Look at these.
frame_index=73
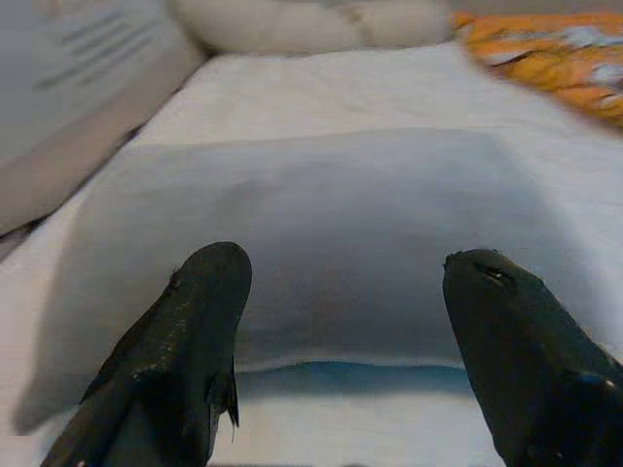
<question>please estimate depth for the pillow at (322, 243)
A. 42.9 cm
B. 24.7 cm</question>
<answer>B</answer>
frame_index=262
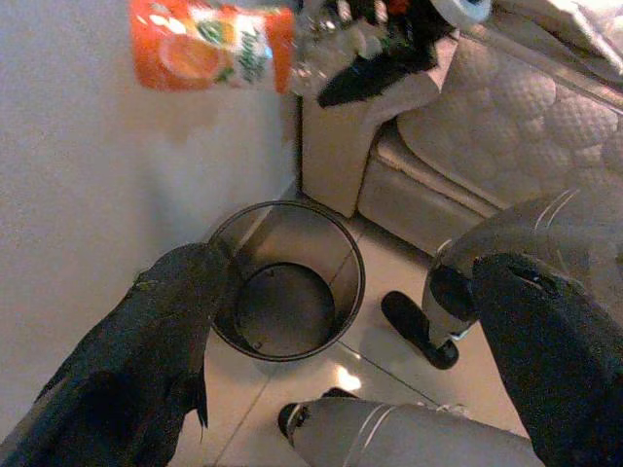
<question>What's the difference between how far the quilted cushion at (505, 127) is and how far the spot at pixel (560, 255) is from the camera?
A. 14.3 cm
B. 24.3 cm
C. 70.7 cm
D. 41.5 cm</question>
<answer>B</answer>
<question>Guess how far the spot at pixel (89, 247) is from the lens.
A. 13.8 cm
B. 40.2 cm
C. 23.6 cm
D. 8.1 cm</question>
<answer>B</answer>
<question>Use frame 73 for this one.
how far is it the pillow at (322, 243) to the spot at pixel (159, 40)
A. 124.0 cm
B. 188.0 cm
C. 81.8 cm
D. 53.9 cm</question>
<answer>C</answer>
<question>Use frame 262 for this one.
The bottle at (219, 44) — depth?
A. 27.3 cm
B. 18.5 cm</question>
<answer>A</answer>
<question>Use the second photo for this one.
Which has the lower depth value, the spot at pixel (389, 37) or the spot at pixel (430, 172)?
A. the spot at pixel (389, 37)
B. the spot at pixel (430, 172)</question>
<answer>A</answer>
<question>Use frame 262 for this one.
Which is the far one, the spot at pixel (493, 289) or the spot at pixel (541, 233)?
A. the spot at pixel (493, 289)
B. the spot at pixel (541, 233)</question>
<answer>B</answer>
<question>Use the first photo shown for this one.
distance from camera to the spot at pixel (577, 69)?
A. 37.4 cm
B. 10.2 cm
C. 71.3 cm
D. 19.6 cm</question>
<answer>C</answer>
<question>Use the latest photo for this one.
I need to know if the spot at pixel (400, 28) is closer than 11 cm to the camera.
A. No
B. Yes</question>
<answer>A</answer>
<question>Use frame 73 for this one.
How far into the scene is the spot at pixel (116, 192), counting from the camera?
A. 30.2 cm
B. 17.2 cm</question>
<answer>A</answer>
